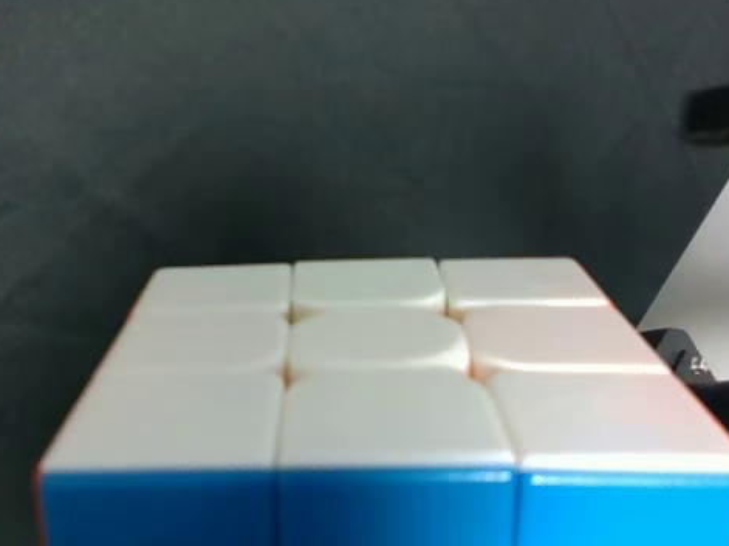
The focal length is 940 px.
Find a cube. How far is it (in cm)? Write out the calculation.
Location: (395, 475)
Opposite edges: (279, 515), (513, 515)
Span in the image = 513 - 279 = 234 px
Real span ~ 1.9 cm
Depth = focal length * real span / span in the image = 940 * 1.9 / 234 = 7.6 cm
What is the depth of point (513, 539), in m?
0.077
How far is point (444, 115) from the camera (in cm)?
45.0
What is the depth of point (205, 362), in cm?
9.5
